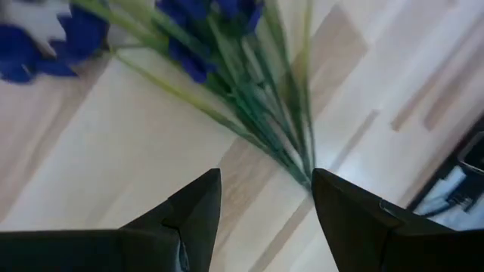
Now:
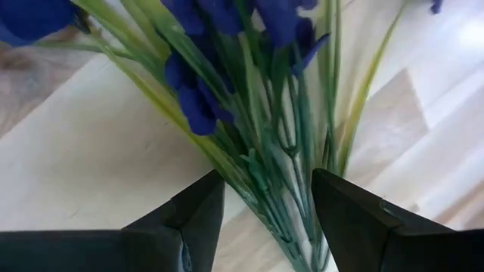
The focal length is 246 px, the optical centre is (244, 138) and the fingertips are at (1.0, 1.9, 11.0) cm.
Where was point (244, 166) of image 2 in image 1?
[231, 101]
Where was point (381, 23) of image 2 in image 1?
out of view
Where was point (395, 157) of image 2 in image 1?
[346, 74]
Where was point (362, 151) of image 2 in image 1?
[319, 73]
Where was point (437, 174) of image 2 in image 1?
[385, 83]
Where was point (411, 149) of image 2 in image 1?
[358, 66]
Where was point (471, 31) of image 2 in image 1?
out of view
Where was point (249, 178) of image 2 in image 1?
[237, 109]
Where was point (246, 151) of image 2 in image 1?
[230, 90]
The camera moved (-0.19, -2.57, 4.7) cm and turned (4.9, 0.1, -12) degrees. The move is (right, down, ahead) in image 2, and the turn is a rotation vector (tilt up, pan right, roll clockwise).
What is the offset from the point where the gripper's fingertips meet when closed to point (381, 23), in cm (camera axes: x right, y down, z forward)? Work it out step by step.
In image 1: out of view, so can't triangulate
Estimated depth ≈ 10.1 cm
Right of the camera = (x − centre x) × depth / focal length = (381 − 244) × 10.1 / 246 = 5.6 cm
Down from the camera = (y − centre y) × depth / focal length = (23 − 138) × 10.1 / 246 = -4.7 cm
Offset = (right, down, depth) − fingertips = (5.6, -4.7, 10.1) − (1.0, 1.9, 11.0) = (4.6, -6.6, -0.9) cm
Between the fingers? no
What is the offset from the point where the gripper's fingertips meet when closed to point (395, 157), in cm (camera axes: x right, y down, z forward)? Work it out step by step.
In image 1: (346, 74)
Lens distortion: small
Corrected for the turn = (346, 74) rotated by (-4.9, -0.1, 12) degrees = (353, 118)
Disparity in x = 353 − 395 = -42 px
Pixels from centre = 353 − 244 = 109 px
Depth = (focal length × move right − pixels from centre × move ahead) / disparity = (246 × (-0.19) − 109 × 4.7) / (-42) = (-46.74 − 512.3) / (-42) = -559.04 / (-42) = 13.3 cm
Right of the camera = (x − centre x) × depth / focal length = (395 − 244) × 13.3 / 246 = 8.2 cm
Down from the camera = (y − centre y) × depth / focal length = (157 − 138) × 13.3 / 246 = 1.0 cm
Offset = (right, down, depth) − fingertips = (8.2, 1.0, 13.3) − (1.0, 1.9, 11.0) = (7.2, -0.9, 2.3) cm
Between the fingers? no
